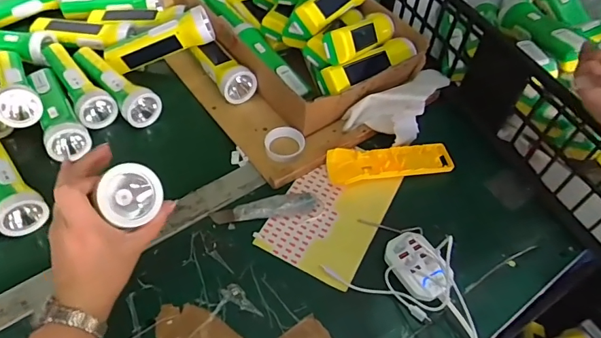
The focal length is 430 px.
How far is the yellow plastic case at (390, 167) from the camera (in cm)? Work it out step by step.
Edges: (326, 169), (448, 153)
Real span ≈ 16.2 cm
Span in pixels = sqrt((448 - 326)^2 + (169 - 153)^2) = 123 px
Depth = focal length * real span / span in pixels = 430 * 16.2 / 123 = 56.6 cm
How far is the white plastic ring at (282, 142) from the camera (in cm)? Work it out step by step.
Edges: (263, 144), (305, 144)
Real span ≈ 5.7 cm
Span in pixels = 305 - 263 = 42 px
Depth = focal length * real span / span in pixels = 430 * 5.7 / 42 = 58.4 cm
